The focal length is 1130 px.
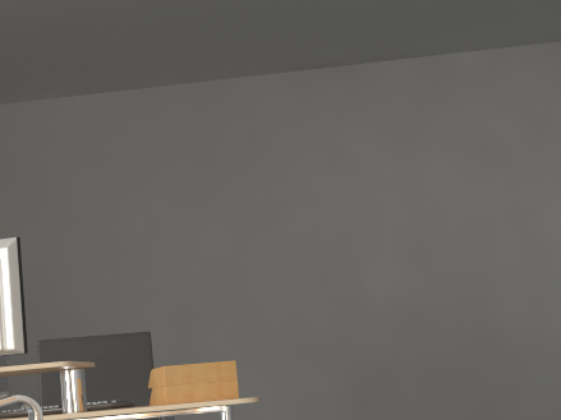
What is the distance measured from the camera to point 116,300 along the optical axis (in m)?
8.03

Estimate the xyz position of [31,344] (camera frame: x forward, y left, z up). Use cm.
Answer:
(803, 178, -96)

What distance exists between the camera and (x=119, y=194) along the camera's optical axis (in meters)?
8.14

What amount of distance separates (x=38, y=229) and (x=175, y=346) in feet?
4.31

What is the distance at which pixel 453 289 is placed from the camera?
7.84 meters

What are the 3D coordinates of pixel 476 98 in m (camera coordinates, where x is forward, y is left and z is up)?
(8.03, -1.37, 0.78)

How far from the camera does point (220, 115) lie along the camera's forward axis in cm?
816

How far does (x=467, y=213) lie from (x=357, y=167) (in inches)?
32.8

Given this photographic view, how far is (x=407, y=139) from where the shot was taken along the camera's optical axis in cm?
803

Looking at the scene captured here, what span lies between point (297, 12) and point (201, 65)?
1137 mm

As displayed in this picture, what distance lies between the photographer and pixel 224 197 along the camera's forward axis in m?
8.08

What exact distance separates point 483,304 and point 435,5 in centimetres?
210

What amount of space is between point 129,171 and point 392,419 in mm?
2563

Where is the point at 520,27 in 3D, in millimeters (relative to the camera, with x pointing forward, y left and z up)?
(7629, -1595, 1209)

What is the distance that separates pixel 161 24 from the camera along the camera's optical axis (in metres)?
6.91

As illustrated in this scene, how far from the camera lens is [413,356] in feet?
25.6

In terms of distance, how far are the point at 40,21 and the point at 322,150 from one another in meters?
2.31

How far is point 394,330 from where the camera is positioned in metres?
7.83
